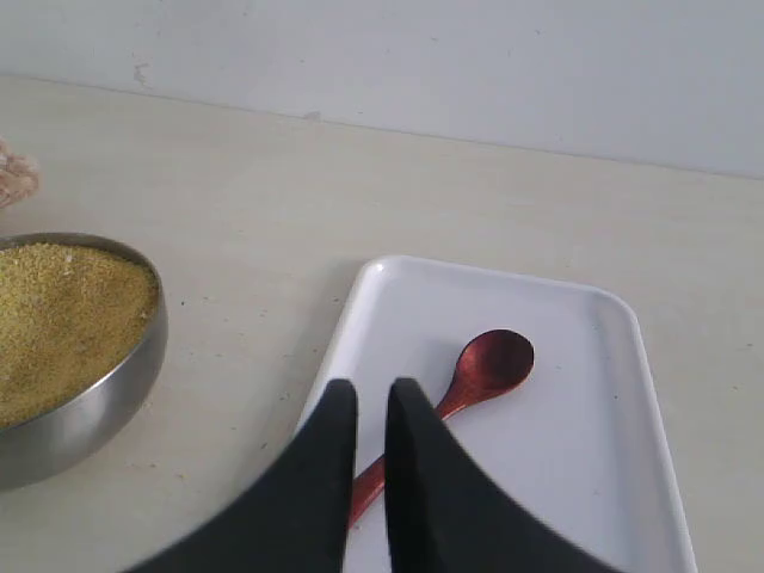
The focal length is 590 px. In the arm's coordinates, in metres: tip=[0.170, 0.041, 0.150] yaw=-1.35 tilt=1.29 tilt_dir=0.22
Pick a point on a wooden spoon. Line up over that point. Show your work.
Wooden spoon: at (490, 365)
Spot straight below the gripper: below the picture
Offset right in the picture ~ 0.073 m
Offset up in the picture ~ 0.171 m
Picture right, in the arm's axes = (cos(yaw), sin(yaw)) = (cos(-1.35), sin(-1.35)) = (0.219, -0.976)
Picture up, in the arm's axes = (-sin(yaw), cos(yaw)) = (0.976, 0.219)
Move = offset right * picture right + offset up * picture up = 0.073 * (0.219, -0.976) + 0.171 * (0.976, 0.219) = (0.183, -0.034) m
Target = tip + move = (0.170, 0.041) + (0.183, -0.034) = (0.353, 0.007) m
Distance to move = sqrt(0.183**2 + (-0.034)**2) = 0.186 m
Already lined up (within 0.02 m)? 0.186 >= 0.02, so no
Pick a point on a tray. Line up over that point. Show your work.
Tray: at (573, 453)
Spot straight below the gripper: below the picture
Offset right in the picture ~ 0.113 m
Offset up in the picture ~ 0.122 m
Picture right, in the arm's axes = (cos(yaw), sin(yaw)) = (cos(-1.35), sin(-1.35)) = (0.219, -0.976)
Picture up, in the arm's axes = (-sin(yaw), cos(yaw)) = (0.976, 0.219)
Move = offset right * picture right + offset up * picture up = 0.113 * (0.219, -0.976) + 0.122 * (0.976, 0.219) = (0.144, -0.084) m
Target = tip + move = (0.170, 0.041) + (0.144, -0.084) = (0.314, -0.043) m
Distance to move = sqrt(0.144**2 + (-0.084)**2) = 0.167 m
Already lined up (within 0.02 m)? 0.167 >= 0.02, so no
